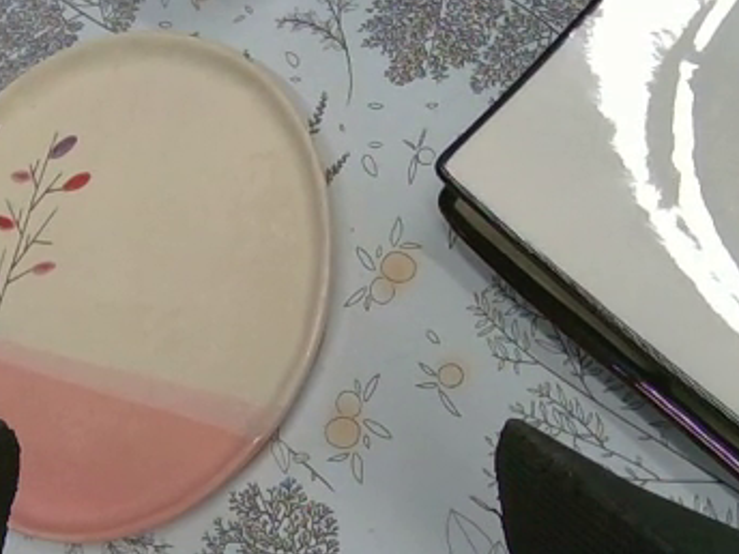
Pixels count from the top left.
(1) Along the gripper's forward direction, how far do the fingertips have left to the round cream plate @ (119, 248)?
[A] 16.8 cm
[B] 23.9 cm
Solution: A
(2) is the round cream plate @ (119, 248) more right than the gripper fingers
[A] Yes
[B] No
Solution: B
